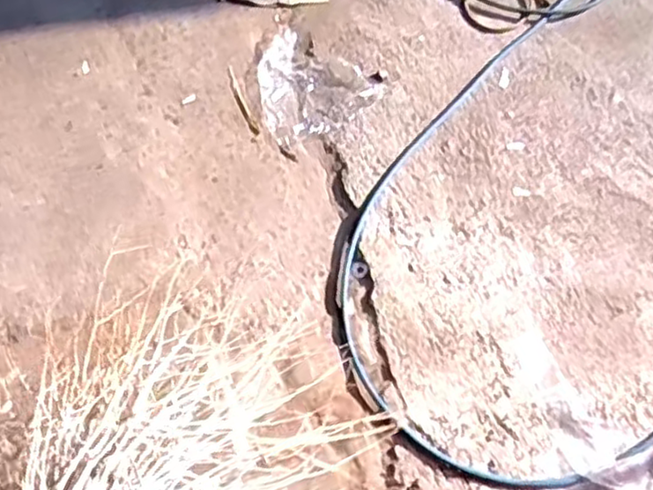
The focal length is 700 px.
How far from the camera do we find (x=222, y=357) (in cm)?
145.4

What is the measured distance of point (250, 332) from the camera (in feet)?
4.934

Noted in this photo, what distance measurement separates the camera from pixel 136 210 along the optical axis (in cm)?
161.9

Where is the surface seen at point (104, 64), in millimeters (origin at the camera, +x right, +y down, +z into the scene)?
(-572, -465, 1788)

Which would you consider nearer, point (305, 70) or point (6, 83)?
point (6, 83)

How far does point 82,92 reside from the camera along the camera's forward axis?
1.735m

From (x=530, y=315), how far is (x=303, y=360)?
0.528 metres

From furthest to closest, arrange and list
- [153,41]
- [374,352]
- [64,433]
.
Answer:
[153,41] > [374,352] > [64,433]

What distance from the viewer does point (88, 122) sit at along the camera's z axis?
1702mm

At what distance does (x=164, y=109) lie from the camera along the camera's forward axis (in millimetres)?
1770

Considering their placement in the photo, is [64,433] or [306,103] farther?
[306,103]

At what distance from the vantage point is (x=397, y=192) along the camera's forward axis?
1.723m

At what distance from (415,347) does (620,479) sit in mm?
485

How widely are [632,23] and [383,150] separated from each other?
824 millimetres

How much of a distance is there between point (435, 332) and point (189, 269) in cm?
56.4

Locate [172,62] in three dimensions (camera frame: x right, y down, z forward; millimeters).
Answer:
(-408, -483, 1842)

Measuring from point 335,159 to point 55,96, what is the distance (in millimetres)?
713

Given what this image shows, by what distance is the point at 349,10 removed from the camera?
1.981m

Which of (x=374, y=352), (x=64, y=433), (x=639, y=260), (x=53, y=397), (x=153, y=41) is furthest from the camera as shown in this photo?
(x=153, y=41)

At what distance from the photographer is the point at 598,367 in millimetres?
1573

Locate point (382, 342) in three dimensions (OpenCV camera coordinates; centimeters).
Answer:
(12.2, 21.2, 154.1)

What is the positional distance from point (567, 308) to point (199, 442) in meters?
0.983

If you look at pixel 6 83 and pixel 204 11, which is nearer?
pixel 6 83
